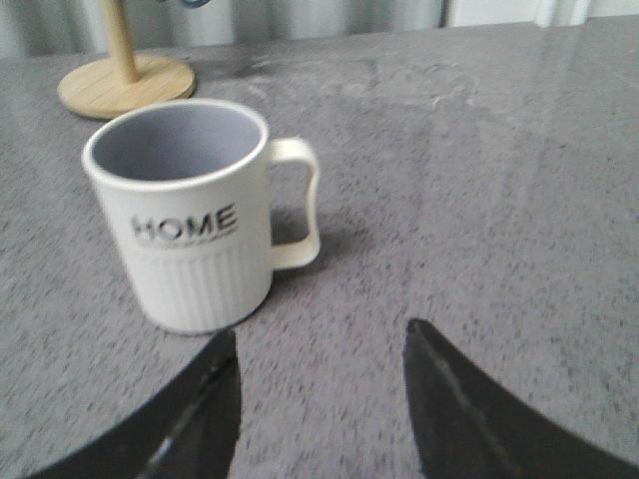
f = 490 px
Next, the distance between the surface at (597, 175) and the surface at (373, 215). It's about 183mm.
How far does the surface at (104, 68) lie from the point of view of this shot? Around 514mm.
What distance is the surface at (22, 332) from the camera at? I'd say 265mm.
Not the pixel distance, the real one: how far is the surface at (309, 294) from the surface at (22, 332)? The distance is about 155mm.
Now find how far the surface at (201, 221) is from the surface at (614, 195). approx 306mm
